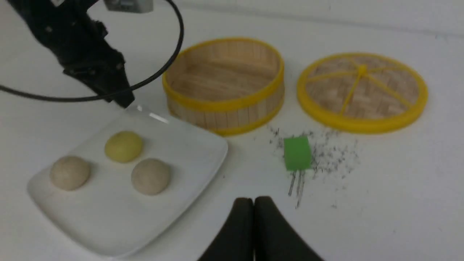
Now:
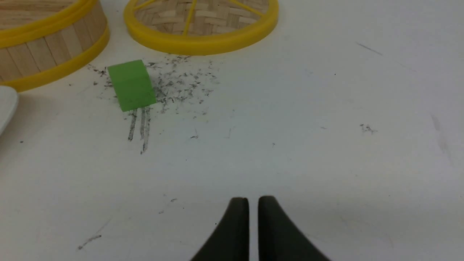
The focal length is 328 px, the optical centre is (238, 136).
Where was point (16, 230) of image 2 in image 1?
hidden
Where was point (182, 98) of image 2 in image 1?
[329, 170]
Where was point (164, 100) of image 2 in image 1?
[315, 168]
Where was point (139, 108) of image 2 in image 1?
[297, 171]
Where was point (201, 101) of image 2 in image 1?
[343, 176]
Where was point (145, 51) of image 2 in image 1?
[307, 119]
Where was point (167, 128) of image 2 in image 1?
[315, 193]
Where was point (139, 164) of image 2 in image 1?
[293, 216]
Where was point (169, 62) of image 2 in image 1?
[324, 134]
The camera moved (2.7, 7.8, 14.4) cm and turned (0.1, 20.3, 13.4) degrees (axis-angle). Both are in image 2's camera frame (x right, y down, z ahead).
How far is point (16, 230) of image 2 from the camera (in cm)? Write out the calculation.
In image 1: hidden, so can't triangulate
Estimated depth: about 23.8 cm
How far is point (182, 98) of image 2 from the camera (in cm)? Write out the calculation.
In image 1: (329, 170)
Lens distortion: small
Without the rotation = (329, 170) rotated by (-0.1, -20.3, -13.4) degrees = (217, 161)
Parallax in y = 161 - 98 = 63 px
Pixels from centre = 161 - 136 = 25 px
Depth = (focal length * move down - pixels from centre * move ahead) / parallax = (328 * 7.8 - 25 * 14.4) / 63 = (2558.4 - 360) / 63 = 2198.4 / 63 = 34.9 cm
